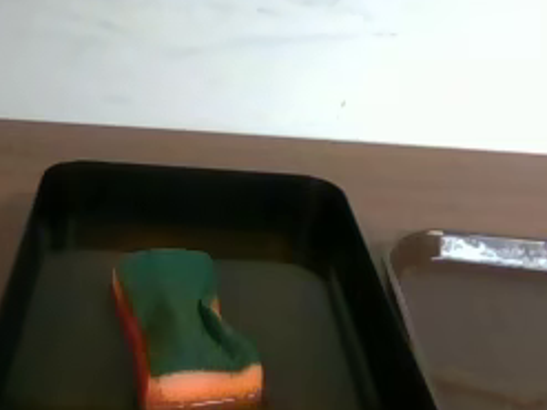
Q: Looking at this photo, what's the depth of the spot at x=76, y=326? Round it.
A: Approximately 0.37 m.
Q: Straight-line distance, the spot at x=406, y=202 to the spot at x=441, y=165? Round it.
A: Approximately 0.09 m.
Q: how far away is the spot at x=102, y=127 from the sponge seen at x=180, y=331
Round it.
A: Approximately 0.31 m.
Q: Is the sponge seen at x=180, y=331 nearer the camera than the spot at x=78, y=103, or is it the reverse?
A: The sponge seen at x=180, y=331.
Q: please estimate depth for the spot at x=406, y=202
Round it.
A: Approximately 0.56 m.
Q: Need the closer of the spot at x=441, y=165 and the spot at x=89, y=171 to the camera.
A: The spot at x=89, y=171.
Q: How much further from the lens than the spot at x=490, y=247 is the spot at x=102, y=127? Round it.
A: Approximately 0.11 m.
